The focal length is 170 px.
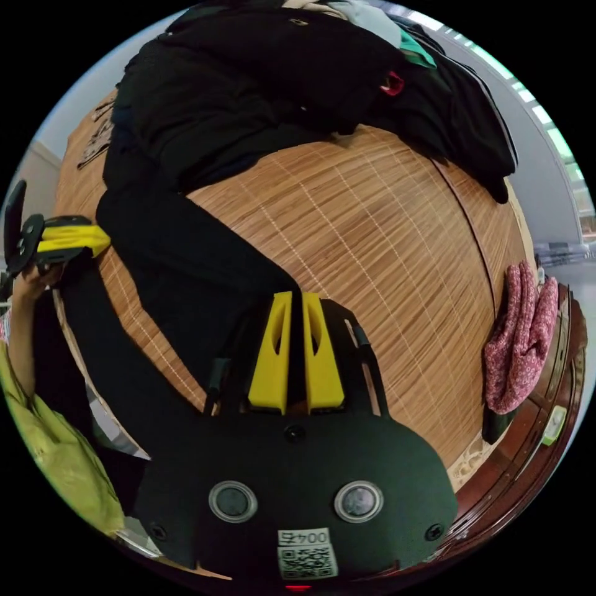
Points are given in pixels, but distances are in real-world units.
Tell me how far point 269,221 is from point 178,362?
21.4 centimetres

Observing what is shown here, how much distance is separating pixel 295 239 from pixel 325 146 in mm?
177

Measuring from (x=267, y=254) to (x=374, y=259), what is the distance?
146 millimetres

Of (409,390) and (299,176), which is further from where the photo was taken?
(409,390)

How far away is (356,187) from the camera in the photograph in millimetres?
218

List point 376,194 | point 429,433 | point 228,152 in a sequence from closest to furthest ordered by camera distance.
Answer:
1. point 228,152
2. point 376,194
3. point 429,433

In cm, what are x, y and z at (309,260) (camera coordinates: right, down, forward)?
(1.1, -5.0, 21.0)

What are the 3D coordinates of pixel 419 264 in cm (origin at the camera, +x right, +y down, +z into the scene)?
(19.5, -6.0, 23.8)

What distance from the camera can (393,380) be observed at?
236 millimetres

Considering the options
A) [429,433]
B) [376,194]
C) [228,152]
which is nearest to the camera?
[228,152]

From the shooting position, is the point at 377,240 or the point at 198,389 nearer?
the point at 198,389

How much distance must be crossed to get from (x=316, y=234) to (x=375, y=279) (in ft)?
0.332

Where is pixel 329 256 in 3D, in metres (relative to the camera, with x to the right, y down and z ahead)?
(0.038, -0.057, 0.214)

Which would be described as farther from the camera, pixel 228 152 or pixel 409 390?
pixel 409 390

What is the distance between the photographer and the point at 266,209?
19.9 cm

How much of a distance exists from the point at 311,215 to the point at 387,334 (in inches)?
7.77

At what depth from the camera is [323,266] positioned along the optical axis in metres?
0.213

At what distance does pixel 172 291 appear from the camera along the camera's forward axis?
6.87 inches

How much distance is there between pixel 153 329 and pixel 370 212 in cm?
34.2

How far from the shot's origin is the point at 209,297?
18.4 cm

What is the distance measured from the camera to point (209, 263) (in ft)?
0.598

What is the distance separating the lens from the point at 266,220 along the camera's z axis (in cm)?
20.0

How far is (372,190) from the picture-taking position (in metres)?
0.222
